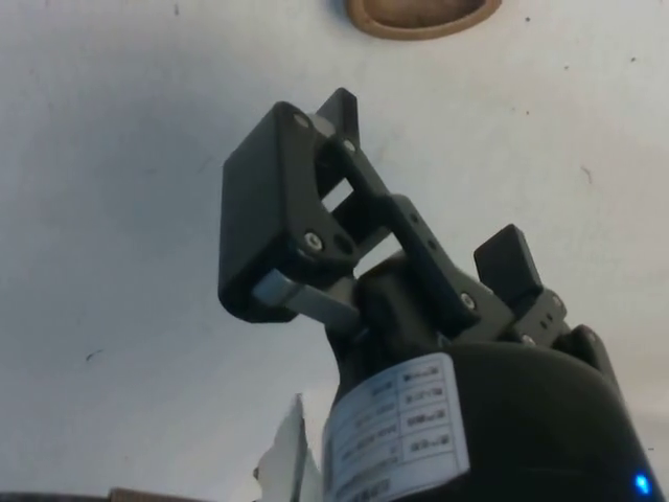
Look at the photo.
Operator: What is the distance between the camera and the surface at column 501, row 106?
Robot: The camera is 35.7cm from the surface at column 501, row 106.
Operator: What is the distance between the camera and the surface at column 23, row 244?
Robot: The camera is 38.2cm from the surface at column 23, row 244.
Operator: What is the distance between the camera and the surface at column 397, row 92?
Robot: The camera is 34.5cm from the surface at column 397, row 92.
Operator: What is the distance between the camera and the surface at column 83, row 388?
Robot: The camera is 46.9cm from the surface at column 83, row 388.
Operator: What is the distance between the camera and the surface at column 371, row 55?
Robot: The camera is 33.0cm from the surface at column 371, row 55.
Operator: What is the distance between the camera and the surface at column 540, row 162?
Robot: The camera is 38.4cm from the surface at column 540, row 162.
